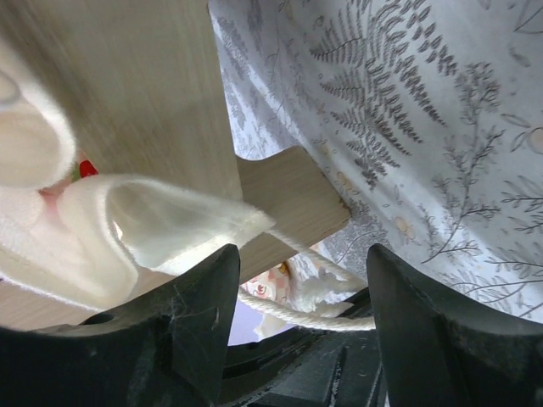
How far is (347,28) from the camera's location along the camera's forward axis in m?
0.170

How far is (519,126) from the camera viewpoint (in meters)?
0.110

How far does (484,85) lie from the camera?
0.380ft

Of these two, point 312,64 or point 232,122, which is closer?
point 312,64

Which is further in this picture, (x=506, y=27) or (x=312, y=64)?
(x=312, y=64)

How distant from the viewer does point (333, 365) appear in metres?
0.168

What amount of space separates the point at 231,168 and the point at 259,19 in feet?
0.462

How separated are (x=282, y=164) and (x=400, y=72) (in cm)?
14.7

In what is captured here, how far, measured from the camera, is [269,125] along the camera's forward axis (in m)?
0.342

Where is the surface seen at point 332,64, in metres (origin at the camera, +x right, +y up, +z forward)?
(0.033, 0.075, 0.196)

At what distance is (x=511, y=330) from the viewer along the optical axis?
0.057 meters

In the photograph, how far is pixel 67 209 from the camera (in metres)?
0.121

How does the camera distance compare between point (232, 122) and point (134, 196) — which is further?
point (232, 122)

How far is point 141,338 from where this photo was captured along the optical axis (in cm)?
6.5

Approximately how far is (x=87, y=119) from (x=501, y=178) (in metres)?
0.138

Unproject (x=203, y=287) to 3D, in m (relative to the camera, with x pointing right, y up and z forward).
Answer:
(-0.018, -0.023, 0.100)

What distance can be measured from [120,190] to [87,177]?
10 millimetres

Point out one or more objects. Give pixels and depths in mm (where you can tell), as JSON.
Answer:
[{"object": "cord", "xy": [316, 321]}, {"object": "ruffle", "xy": [112, 229], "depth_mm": 118}]
